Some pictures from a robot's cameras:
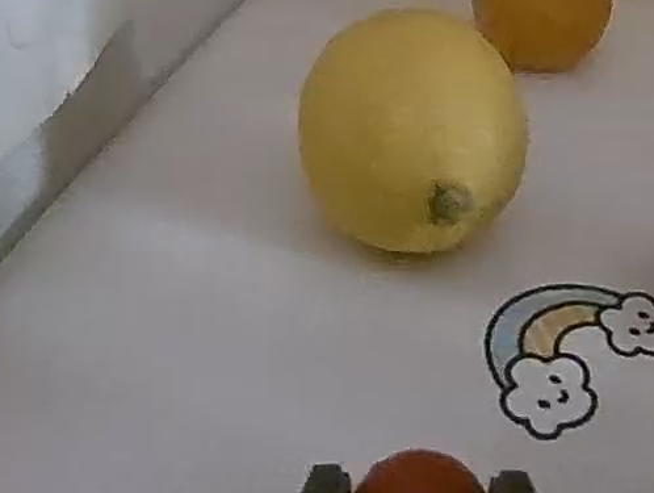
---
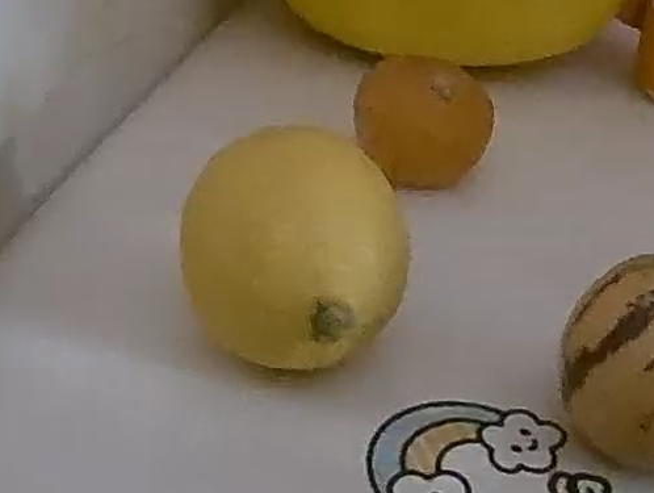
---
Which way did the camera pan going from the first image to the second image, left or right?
Right
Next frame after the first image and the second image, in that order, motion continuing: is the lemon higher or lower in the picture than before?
Lower
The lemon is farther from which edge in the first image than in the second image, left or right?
Left
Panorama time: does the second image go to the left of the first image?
No
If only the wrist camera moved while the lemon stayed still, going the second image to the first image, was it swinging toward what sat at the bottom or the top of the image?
The bottom
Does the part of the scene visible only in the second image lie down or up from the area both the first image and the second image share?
Up
